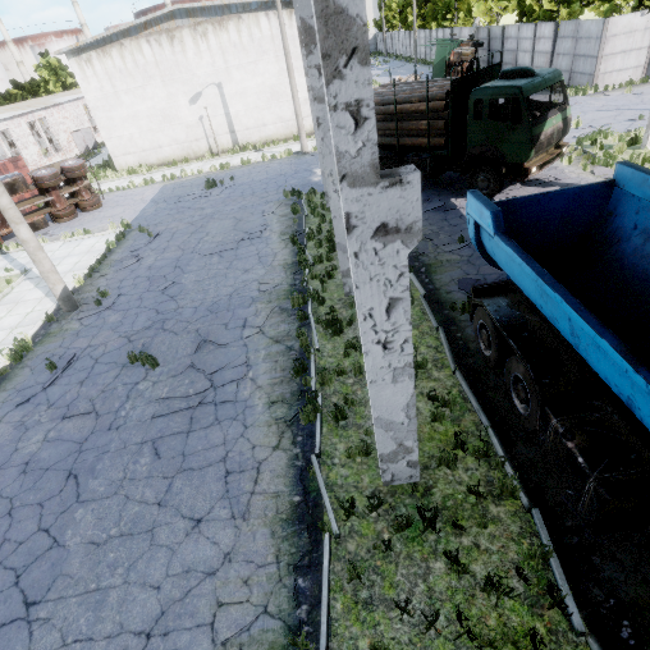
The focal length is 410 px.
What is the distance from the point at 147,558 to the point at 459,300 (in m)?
8.65

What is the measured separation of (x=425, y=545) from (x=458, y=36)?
182 feet

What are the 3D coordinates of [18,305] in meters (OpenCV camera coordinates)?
(-11.37, -0.72, 14.92)

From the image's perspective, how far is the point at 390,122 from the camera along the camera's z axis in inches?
650

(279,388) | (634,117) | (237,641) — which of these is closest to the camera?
(237,641)

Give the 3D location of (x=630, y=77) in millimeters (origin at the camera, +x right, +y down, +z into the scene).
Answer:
(19011, -15422, 26224)

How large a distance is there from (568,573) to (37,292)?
1804 centimetres

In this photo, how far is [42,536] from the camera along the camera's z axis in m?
6.90

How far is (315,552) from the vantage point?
235 inches

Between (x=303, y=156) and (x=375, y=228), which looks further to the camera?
(x=303, y=156)

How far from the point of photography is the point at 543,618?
4.93 meters

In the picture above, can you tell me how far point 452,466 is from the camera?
22.2ft

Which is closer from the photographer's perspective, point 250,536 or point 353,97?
point 353,97

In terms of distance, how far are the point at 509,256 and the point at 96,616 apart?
8.16 metres

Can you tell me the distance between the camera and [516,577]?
17.5ft

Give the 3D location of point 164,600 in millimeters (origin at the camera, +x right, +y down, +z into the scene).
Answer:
(-2303, 3950, 5750)

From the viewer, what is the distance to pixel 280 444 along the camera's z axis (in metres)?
7.69

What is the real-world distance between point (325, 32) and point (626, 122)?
2355cm

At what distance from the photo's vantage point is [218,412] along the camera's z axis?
8.66 metres

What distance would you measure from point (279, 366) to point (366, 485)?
12.2 feet

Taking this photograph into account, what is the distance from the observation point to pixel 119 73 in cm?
2783

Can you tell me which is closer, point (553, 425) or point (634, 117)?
point (553, 425)

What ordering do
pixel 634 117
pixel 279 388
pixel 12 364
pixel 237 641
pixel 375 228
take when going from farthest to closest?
pixel 634 117 > pixel 12 364 > pixel 279 388 > pixel 237 641 > pixel 375 228
